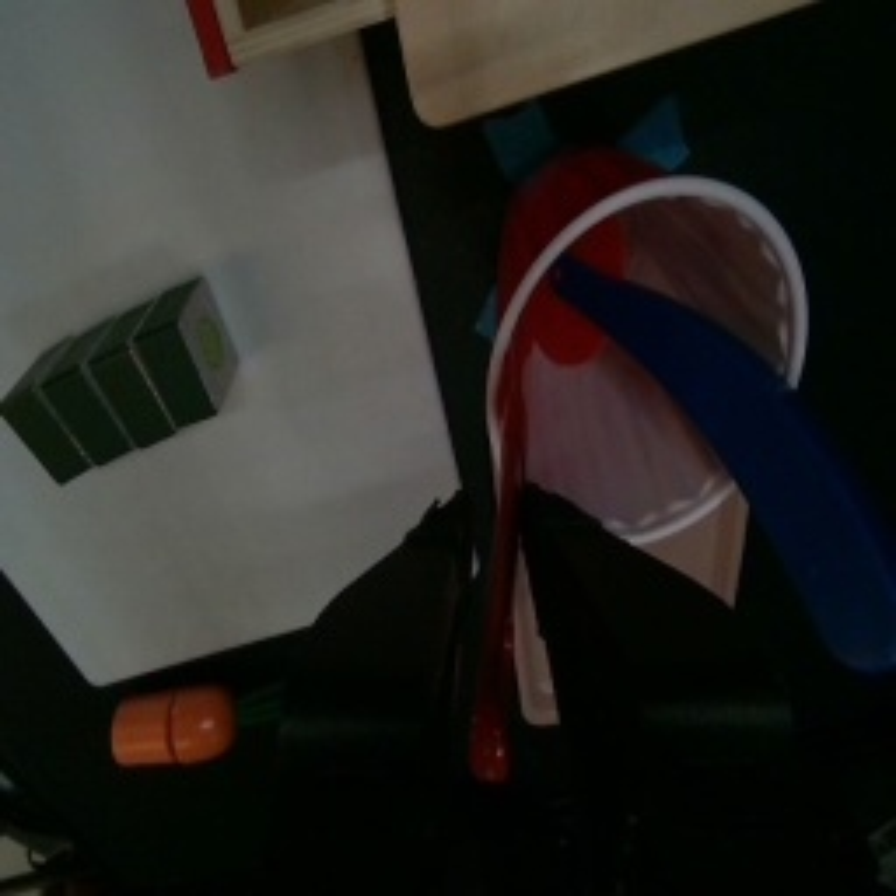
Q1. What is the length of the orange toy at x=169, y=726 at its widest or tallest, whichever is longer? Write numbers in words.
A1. eight centimetres

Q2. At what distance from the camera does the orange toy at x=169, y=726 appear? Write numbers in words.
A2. thirty-six centimetres

